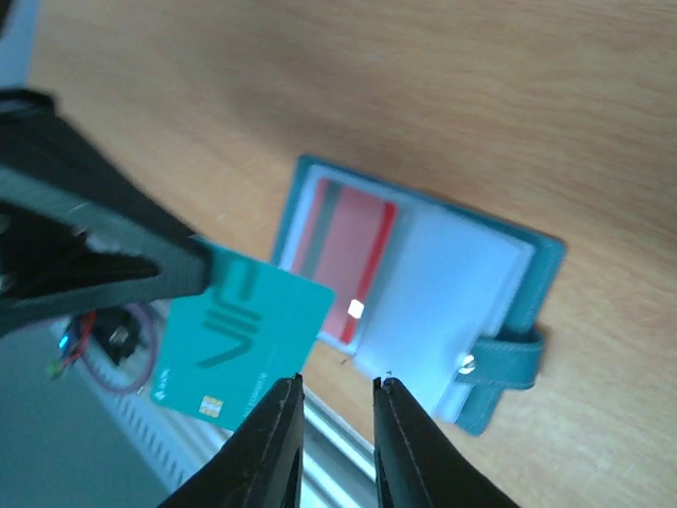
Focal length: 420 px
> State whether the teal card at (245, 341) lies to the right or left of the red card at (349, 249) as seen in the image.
left
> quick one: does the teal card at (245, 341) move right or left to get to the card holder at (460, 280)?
right
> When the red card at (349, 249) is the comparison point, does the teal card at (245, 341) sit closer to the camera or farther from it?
closer
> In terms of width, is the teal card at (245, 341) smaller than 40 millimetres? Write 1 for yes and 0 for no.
0
